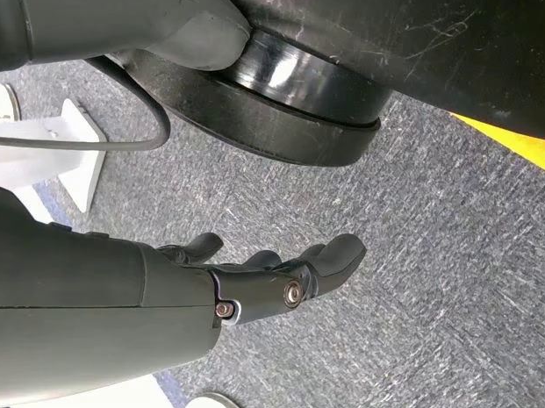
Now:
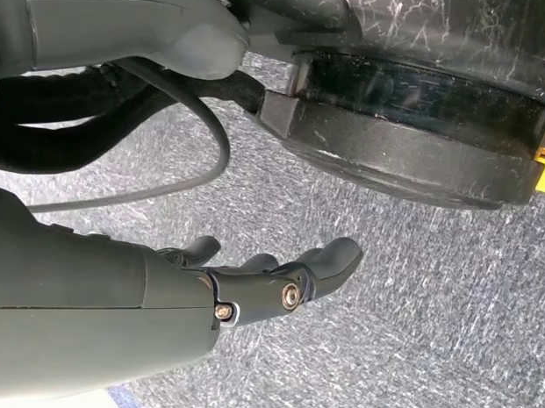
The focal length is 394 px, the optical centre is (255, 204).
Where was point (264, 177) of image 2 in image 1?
hidden
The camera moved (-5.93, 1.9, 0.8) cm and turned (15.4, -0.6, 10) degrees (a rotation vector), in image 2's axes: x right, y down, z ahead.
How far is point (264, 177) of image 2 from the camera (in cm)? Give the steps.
In image 1: hidden, so can't triangulate
Depth: about 72.0 cm
